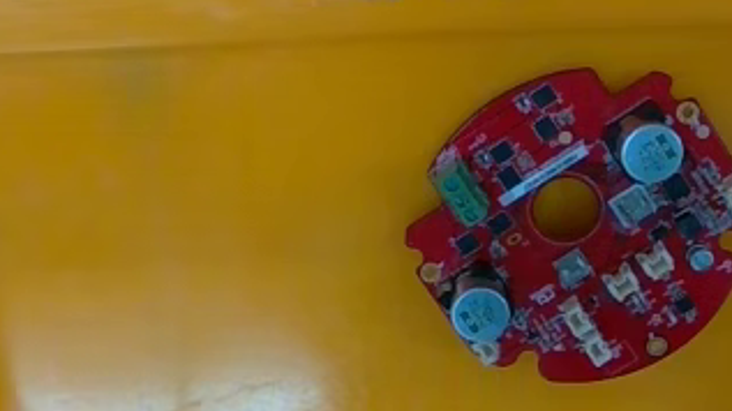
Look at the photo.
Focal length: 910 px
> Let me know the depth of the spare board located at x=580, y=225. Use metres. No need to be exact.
0.26 metres
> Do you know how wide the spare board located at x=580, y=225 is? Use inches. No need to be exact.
4 inches
